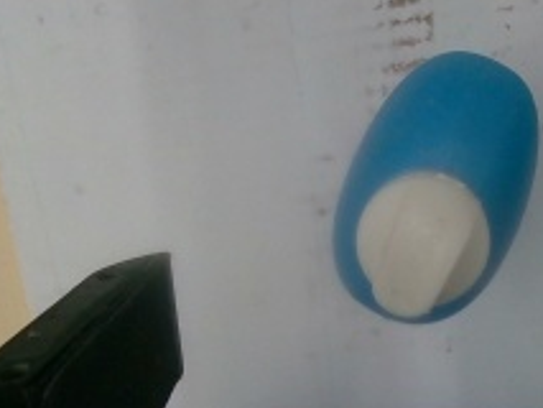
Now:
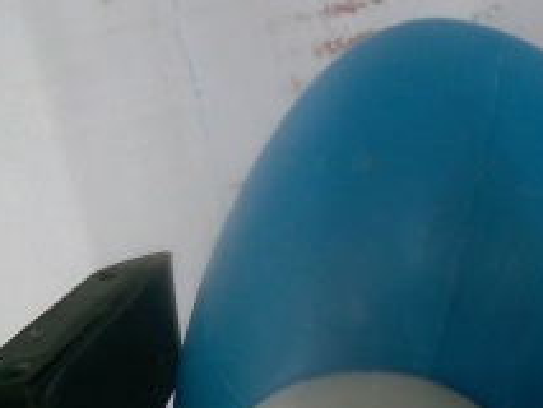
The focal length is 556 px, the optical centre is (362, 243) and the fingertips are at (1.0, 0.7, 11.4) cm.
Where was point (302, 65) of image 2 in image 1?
[374, 79]
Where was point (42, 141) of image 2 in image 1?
[191, 120]
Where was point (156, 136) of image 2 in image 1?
[271, 121]
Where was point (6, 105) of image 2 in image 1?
[169, 94]
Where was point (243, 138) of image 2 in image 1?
[329, 127]
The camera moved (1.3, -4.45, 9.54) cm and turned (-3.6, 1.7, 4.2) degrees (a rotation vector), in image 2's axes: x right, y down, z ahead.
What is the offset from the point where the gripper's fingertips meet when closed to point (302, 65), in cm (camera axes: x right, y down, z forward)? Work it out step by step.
Match in image 1: (374, 79)
Lens distortion: small
With the camera's turn undone = (374, 79) rotated by (3.6, -1.7, -4.2) degrees = (344, 40)
Parallax in x = 344 - 302 = 42 px
Pixels from centre = 344 - 362 = -18 px
Depth = (focal length * move right - pixels from centre * move ahead) / parallax = (556 * 1.3 - (-18) * 9.54) / 42 = (722.8 - (-171.72)) / 42 = 894.52 / 42 = 21.3 cm
Right of the camera = (x - centre x) * depth / focal length = (302 - 362) * 21.3 / 556 = -2.3 cm
Down from the camera = (y - centre y) * depth / focal length = (65 - 243) * 21.3 / 556 = -6.8 cm
From the fingertips = (right, down, depth) - fingertips = (-2.3, -6.8, 21.3) - (1.0, 0.7, 11.4) = (-3.3, -7.5, 9.9) cm
Between the fingers? no
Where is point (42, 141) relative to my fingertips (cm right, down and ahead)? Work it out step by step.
Match in image 1: (191, 120)
Lens distortion: small
With the camera's turn undone = (191, 120) rotated by (3.6, -1.7, -4.2) degrees = (160, 95)
Parallax in x = 160 - 42 = 118 px
Pixels from centre = 160 - 362 = -202 px
Depth = (focal length * move right - pixels from centre * move ahead) / parallax = (556 * 1.3 - (-202) * 9.54) / 118 = (722.8 - (-1927.08)) / 118 = 2649.88 / 118 = 22.5 cm
Right of the camera: about -13.1 cm
Down from the camera: about -4.2 cm
From the fingertips = (right, down, depth) - fingertips = (-13.1, -4.2, 22.5) - (1.0, 0.7, 11.4) = (-14.1, -4.9, 11.1) cm
Between the fingers? no
